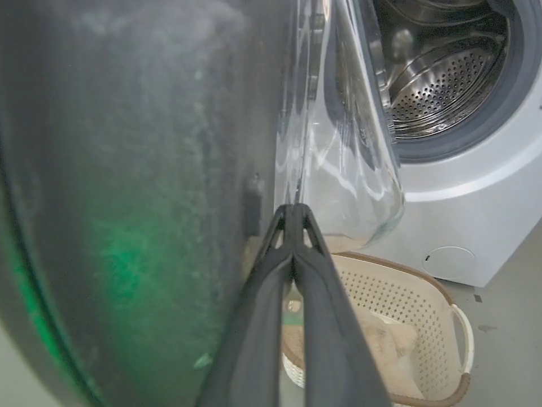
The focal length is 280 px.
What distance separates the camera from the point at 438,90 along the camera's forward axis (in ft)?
2.32

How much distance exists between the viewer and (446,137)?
1.544 feet

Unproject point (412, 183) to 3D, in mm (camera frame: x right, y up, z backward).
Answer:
(285, 40, -530)

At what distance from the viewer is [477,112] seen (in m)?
0.44

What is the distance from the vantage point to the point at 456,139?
1.501 ft

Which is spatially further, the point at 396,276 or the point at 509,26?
the point at 396,276

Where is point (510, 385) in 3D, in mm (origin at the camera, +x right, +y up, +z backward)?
(465, -359, -477)

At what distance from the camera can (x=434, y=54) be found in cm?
68.0

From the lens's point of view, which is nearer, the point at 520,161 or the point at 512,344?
the point at 520,161

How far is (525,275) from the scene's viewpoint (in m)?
0.68

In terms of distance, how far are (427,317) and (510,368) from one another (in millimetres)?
220

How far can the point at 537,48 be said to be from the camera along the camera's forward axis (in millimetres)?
342

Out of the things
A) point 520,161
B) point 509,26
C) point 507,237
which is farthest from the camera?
point 507,237

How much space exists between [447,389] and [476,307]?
13.19 inches

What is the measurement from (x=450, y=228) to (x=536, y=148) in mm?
211

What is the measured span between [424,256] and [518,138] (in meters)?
0.31

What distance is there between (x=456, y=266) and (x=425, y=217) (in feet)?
0.55

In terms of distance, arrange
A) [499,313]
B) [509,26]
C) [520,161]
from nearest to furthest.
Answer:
[509,26], [520,161], [499,313]

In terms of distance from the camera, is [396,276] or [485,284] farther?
[485,284]

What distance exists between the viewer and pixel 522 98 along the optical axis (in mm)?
387

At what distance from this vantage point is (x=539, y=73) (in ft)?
1.18

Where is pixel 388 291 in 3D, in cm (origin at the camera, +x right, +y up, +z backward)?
(24.2, -18.3, -55.1)

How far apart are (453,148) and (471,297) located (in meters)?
0.41
